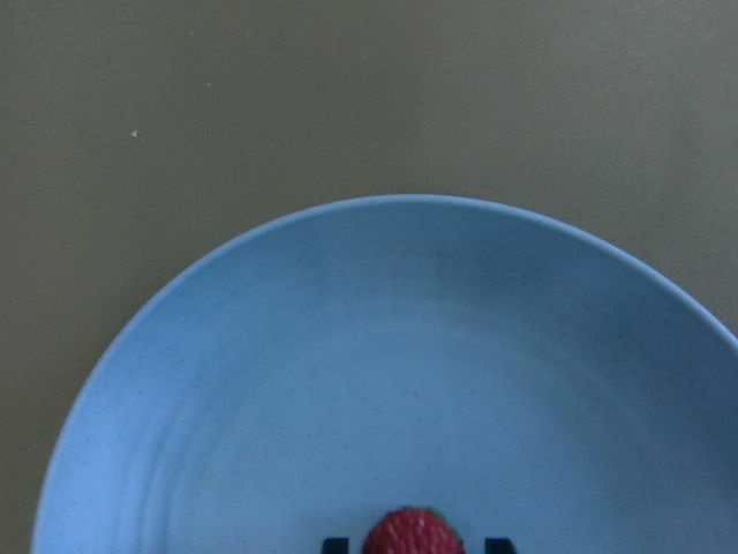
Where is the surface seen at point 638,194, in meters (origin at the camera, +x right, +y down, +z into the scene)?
(0.085, -0.026, 0.169)

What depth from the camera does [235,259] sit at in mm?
164

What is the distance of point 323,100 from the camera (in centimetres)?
19.4

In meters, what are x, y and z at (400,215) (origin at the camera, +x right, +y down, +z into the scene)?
(0.009, -0.018, 0.156)

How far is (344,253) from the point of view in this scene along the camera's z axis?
0.166 meters

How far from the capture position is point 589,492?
0.159 m

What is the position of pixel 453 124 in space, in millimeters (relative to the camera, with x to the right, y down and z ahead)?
(29, -52, 184)

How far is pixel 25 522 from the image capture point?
0.196 m

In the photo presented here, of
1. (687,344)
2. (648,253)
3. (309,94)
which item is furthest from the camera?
(309,94)

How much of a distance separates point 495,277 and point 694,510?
85mm

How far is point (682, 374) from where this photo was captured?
0.472 feet

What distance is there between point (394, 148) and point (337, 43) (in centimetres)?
4.6

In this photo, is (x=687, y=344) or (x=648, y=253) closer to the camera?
(x=687, y=344)

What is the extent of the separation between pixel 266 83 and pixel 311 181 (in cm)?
4.3

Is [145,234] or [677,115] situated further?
[145,234]

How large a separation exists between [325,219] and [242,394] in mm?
67

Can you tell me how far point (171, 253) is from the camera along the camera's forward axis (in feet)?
0.649

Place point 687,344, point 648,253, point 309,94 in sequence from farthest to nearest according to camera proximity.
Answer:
point 309,94 > point 648,253 > point 687,344

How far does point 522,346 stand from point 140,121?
16.5 centimetres

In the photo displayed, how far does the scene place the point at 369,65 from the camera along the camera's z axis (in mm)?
192

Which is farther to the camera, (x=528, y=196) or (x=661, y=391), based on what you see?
(x=528, y=196)

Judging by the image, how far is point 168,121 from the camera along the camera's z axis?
205mm
